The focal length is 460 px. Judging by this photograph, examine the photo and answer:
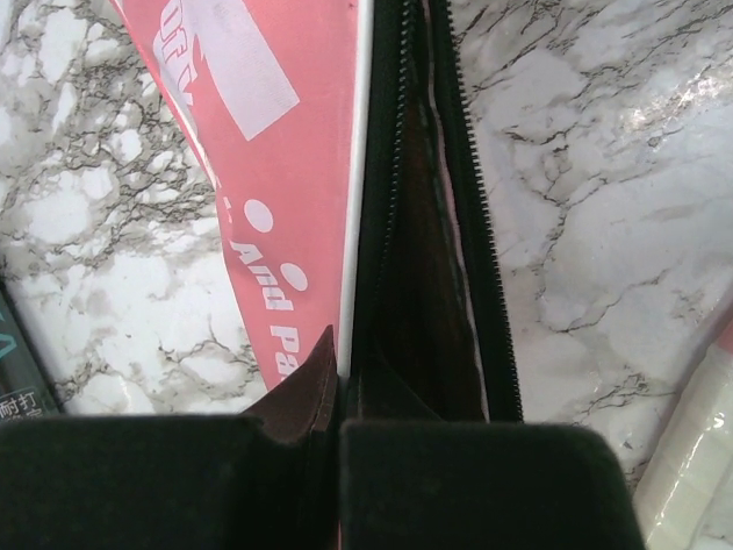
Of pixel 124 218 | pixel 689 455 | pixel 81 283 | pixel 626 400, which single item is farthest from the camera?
pixel 81 283

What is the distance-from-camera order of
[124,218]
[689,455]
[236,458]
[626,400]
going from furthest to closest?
[124,218] > [626,400] > [689,455] > [236,458]

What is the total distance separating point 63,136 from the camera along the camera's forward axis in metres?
0.344

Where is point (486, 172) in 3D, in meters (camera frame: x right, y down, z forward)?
(0.059, -0.050, 0.223)

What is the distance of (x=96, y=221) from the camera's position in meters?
0.342

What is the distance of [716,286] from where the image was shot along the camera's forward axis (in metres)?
0.191

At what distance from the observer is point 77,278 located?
1.181 ft

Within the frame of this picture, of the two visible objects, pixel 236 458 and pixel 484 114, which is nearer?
pixel 236 458

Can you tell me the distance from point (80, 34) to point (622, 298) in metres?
0.386

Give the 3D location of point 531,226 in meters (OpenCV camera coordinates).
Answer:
(0.079, -0.023, 0.218)

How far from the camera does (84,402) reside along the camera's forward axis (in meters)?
0.378

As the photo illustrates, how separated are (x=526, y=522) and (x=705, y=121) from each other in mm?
218

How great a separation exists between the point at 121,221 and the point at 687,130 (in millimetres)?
345

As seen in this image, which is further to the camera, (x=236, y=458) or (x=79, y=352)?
(x=79, y=352)

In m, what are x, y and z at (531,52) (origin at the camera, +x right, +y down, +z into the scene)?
(0.076, -0.102, 0.208)

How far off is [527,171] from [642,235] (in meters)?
0.058

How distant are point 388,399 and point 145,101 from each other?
11.92 inches

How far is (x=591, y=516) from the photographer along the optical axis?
2.9cm

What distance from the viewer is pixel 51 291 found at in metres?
0.375

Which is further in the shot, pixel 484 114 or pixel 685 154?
pixel 484 114

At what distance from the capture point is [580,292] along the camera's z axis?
0.213 m

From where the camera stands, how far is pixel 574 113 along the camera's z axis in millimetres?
204

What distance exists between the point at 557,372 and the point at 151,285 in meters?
0.273
